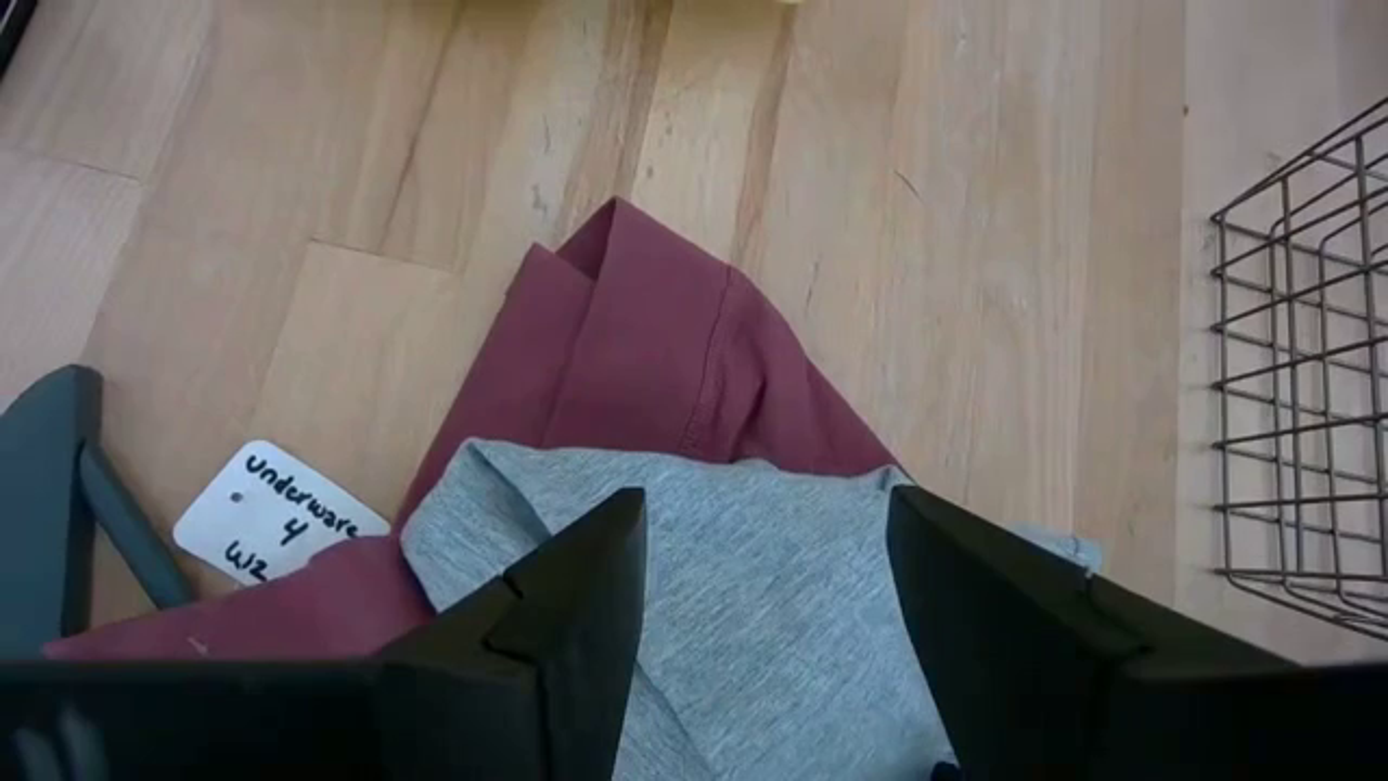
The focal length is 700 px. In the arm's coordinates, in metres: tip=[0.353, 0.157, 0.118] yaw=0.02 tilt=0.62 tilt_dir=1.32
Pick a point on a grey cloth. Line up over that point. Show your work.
Grey cloth: pixel (738, 608)
Where the gripper would land: (686, 531)
Error right in the picture ~ 0.011 m
Error up in the picture ~ -0.018 m
Picture right, in the arm's axes = (cos(yaw), sin(yaw)) = (cos(0.02), sin(0.02)) = (1.000, 0.020)
Picture up, in the arm's axes = (-sin(yaw), cos(yaw)) = (-0.020, 1.000)
Move = error right * picture right + error up * picture up = 0.011 * (1.000, 0.020) + (-0.018) * (-0.020, 1.000) = (0.011, -0.018) m
Target = tip + move = (0.353, 0.157) + (0.011, -0.018) = (0.364, 0.139) m
Length of the move = sqrt(0.011**2 + (-0.018)**2) = 0.021 m
Lined up before the move (within 0.02 m)? 0.021 >= 0.02, so no
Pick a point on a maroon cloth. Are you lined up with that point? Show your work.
Maroon cloth: pixel (653, 350)
Where the gripper would land: (686, 531)
Error right in the picture ~ -0.005 m
Error up in the picture ~ 0.056 m
Picture right, in the arm's axes = (cos(yaw), sin(yaw)) = (cos(0.02), sin(0.02)) = (1.000, 0.020)
Picture up, in the arm's axes = (-sin(yaw), cos(yaw)) = (-0.020, 1.000)
Move = error right * picture right + error up * picture up = -0.005 * (1.000, 0.020) + 0.056 * (-0.020, 1.000) = (-0.006, 0.056) m
Target = tip + move = (0.353, 0.157) + (-0.006, 0.056) = (0.347, 0.213) m
Length of the move = sqrt((-0.006)**2 + 0.056**2) = 0.056 m
Lined up (within 0.02 m)? 0.056 >= 0.02, so no
